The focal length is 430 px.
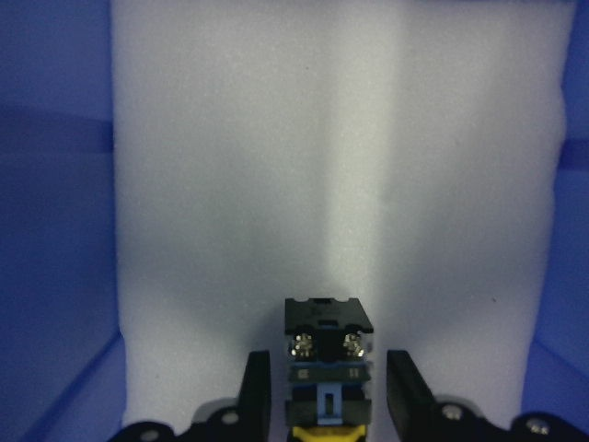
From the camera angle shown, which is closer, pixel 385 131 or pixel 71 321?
pixel 71 321

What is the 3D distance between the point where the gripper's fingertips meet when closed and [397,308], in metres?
0.041

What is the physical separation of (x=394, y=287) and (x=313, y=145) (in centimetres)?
6.6

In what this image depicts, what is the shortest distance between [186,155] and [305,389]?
0.094 meters

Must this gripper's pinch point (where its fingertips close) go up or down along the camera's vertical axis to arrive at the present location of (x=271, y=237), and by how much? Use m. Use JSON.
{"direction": "up", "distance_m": 0.051}

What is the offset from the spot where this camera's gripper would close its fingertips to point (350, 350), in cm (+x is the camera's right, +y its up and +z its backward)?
(0.6, 1.5, 1.8)

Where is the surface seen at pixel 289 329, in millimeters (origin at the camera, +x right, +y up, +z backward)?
(-2, -36, -145)

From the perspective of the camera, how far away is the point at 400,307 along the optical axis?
177 millimetres

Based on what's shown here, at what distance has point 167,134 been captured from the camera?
0.527 feet

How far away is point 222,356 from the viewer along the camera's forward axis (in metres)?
0.177

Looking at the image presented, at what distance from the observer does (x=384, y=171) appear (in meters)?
0.167

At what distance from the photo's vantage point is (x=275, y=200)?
16.7 centimetres

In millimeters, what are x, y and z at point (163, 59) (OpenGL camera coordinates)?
(-49, 59, -156)

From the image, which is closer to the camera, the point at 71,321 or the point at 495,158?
the point at 71,321

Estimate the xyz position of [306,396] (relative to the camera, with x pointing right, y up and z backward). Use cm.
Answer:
(0.3, -5.7, -13.9)

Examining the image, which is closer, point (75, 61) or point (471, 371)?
point (75, 61)

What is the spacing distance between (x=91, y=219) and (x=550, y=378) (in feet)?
0.601

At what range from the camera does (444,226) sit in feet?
0.564

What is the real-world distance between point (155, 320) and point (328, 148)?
0.097 meters

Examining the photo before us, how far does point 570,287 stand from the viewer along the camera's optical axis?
16.2 centimetres

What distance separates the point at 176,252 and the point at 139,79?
0.066m

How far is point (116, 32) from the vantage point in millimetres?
153

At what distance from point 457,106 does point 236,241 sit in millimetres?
101

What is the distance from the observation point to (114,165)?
0.160 metres

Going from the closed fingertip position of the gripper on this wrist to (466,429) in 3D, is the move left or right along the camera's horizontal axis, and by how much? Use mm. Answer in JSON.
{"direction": "right", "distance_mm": 30}
